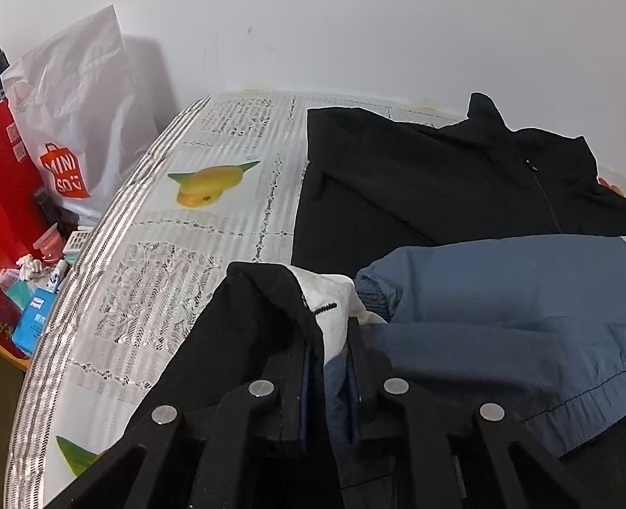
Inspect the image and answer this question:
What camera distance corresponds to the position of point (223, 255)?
0.654ft

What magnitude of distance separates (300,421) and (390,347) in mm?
81

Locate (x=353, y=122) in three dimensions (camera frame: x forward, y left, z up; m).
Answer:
(0.257, -0.035, 0.116)

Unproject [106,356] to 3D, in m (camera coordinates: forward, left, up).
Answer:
(0.145, 0.119, -0.059)

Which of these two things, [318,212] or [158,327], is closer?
[158,327]

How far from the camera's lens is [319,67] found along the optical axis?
348mm

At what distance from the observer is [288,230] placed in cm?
21.8

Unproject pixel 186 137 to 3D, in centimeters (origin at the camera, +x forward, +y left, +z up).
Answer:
(29.1, 13.3, 12.0)

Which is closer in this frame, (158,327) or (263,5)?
(158,327)

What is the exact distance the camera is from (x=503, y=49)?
0.288 metres

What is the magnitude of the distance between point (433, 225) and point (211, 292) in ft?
0.516

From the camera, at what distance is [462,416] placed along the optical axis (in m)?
0.069

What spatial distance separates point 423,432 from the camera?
6.2cm

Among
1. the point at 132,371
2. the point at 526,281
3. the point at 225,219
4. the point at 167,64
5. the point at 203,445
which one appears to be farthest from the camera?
the point at 167,64

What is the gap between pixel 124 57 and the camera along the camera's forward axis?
285mm

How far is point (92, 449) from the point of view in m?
0.109

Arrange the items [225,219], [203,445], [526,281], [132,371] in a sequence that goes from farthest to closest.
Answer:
1. [225,219]
2. [526,281]
3. [132,371]
4. [203,445]

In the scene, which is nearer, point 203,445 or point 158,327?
point 203,445

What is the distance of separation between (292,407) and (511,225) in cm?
24.3

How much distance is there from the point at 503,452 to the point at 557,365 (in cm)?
12.9

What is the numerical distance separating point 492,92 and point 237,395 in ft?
1.491

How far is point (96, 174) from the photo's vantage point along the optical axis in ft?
1.114

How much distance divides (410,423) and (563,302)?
17.6 centimetres
